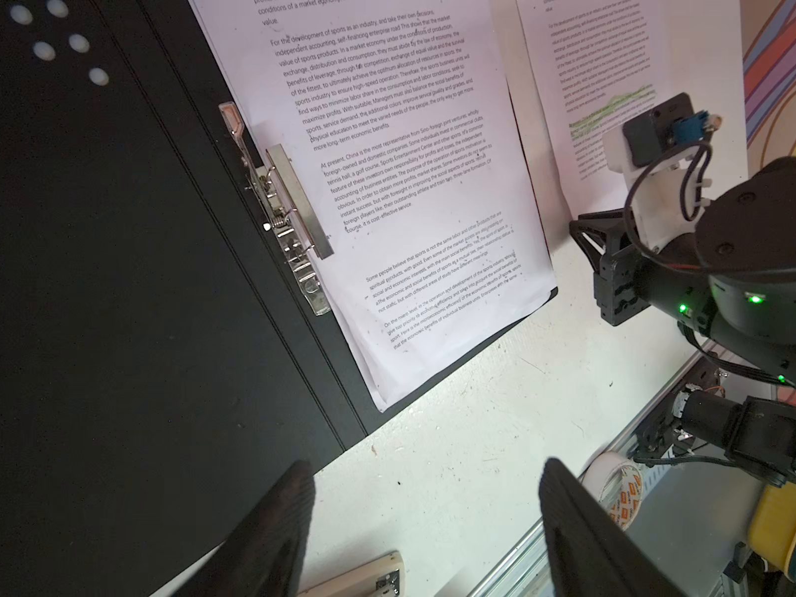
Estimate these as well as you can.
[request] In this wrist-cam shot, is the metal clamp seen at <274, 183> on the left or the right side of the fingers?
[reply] Left.
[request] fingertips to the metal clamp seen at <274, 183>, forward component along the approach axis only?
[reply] 6.6 inches.
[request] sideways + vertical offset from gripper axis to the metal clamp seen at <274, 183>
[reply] Left: 3.7 inches, up: 2.0 inches.
